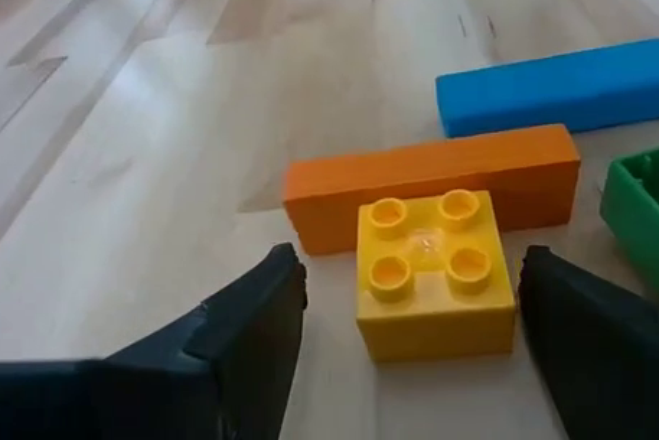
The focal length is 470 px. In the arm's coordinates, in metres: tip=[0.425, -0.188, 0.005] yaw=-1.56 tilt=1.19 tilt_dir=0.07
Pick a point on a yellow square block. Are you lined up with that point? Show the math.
Yellow square block: at (433, 274)
Going straight down, the gripper lands at: (415, 266)
Offset right in the image ~ 0.004 m
Offset up in the image ~ -0.009 m
Image right, in the arm's axes = (cos(yaw), sin(yaw)) = (cos(-1.56), sin(-1.56)) = (0.011, -1.000)
Image up, in the arm's axes = (-sin(yaw), cos(yaw)) = (1.000, 0.011)
Move = offset right * image right + offset up * image up = 0.004 * (0.011, -1.000) + (-0.009) * (1.000, 0.011) = (-0.009, -0.004) m
New position = tip + move = (0.425, -0.188) + (-0.009, -0.004) = (0.416, -0.192) m
Distance to move = sqrt((-0.009)**2 + (-0.004)**2) = 0.010 m
Lined up (within 0.02 m)? 0.010 < 0.02, so yes
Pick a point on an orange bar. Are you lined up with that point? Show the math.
Orange bar: at (433, 188)
Going straight down, the gripper lands at: (415, 266)
Offset right in the image ~ 0.006 m
Offset up in the image ~ 0.016 m
Image right, in the arm's axes = (cos(yaw), sin(yaw)) = (cos(-1.56), sin(-1.56)) = (0.011, -1.000)
Image up, in the arm's axes = (-sin(yaw), cos(yaw)) = (1.000, 0.011)
Move = offset right * image right + offset up * image up = 0.006 * (0.011, -1.000) + 0.016 * (1.000, 0.011) = (0.016, -0.006) m
New position = tip + move = (0.425, -0.188) + (0.016, -0.006) = (0.441, -0.194) m
Distance to move = sqrt(0.016**2 + (-0.006)**2) = 0.017 m
Lined up (within 0.02 m)? 0.017 < 0.02, so yes
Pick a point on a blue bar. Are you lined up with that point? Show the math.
Blue bar: at (568, 82)
Going straight down, the gripper lands at: (415, 266)
Offset right in the image ~ 0.052 m
Offset up in the image ~ 0.058 m
Image right, in the arm's axes = (cos(yaw), sin(yaw)) = (cos(-1.56), sin(-1.56)) = (0.011, -1.000)
Image up, in the arm's axes = (-sin(yaw), cos(yaw)) = (1.000, 0.011)
Move = offset right * image right + offset up * image up = 0.052 * (0.011, -1.000) + 0.058 * (1.000, 0.011) = (0.059, -0.051) m
New position = tip + move = (0.425, -0.188) + (0.059, -0.051) = (0.484, -0.239) m
Distance to move = sqrt(0.059**2 + (-0.051)**2) = 0.078 m
Lined up (within 0.02 m)? 0.078 >= 0.02, so no
